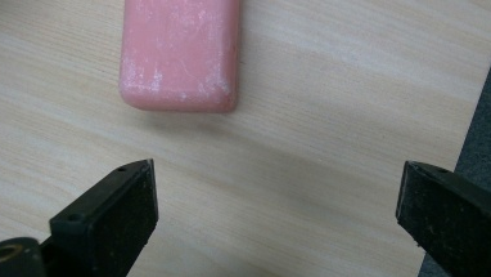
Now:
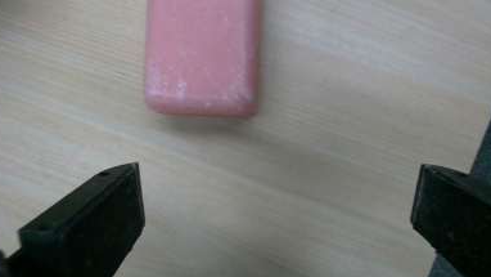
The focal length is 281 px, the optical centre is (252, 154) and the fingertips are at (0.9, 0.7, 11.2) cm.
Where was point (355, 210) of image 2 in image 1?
[339, 209]
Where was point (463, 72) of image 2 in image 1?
[443, 69]
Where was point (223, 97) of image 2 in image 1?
[199, 89]
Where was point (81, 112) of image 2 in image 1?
[58, 109]
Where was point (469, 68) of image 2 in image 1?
[449, 65]
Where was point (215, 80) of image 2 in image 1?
[191, 72]
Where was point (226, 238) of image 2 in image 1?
[206, 240]
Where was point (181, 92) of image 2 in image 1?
[157, 84]
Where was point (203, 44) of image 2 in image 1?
[180, 35]
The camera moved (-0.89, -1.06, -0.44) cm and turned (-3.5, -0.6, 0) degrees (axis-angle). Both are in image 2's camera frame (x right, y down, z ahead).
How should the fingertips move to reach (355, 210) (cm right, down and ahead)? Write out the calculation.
Match in image 1: (339, 209)
Lens distortion: small
Without the rotation = (339, 209) rotated by (3.5, 0.6, 0) degrees = (341, 192)
Disparity in y = 192 - 210 = -18 px
Pixels from centre = 192 - 154 = 38 px
Depth = (focal length * move down - pixels from centre * move ahead) / disparity = (281 * (-1.06) - 38 * (-0.44)) / (-18) = (-297.86 - (-16.72)) / (-18) = -281.14 / (-18) = 15.6 cm
Right of the camera = (x - centre x) * depth / focal length = (355 - 252) * 15.6 / 281 = 5.7 cm
Down from the camera = (y - centre y) * depth / focal length = (210 - 154) * 15.6 / 281 = 3.1 cm
From the fingertips = (right, down, depth) - fingertips = (5.7, 3.1, 15.6) - (0.9, 0.7, 11.2) = (4.8, 2.4, 4.4) cm
Would the fingertips close on that exact spot? no
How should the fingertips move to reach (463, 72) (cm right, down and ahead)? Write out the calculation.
Match in image 1: (443, 69)
Lens distortion: small
Without the rotation = (443, 69) rotated by (3.5, 0.6, 0) degrees = (451, 49)
Disparity in y = 49 - 72 = -23 px
Pixels from centre = 49 - 154 = -105 px
Depth = (focal length * move down - pixels from centre * move ahead) / disparity = (281 * (-1.06) - (-105) * (-0.44)) / (-23) = (-297.86 - 46.2) / (-23) = -344.06 / (-23) = 15.0 cm
Right of the camera = (x - centre x) * depth / focal length = (463 - 252) * 15.0 / 281 = 11.3 cm
Down from the camera = (y - centre y) * depth / focal length = (72 - 154) * 15.0 / 281 = -4.4 cm
From the fingertips = (right, down, depth) - fingertips = (11.3, -4.4, 15.0) - (0.9, 0.7, 11.2) = (10.4, -5.1, 3.8) cm
Would the fingertips close on that exact spot? no
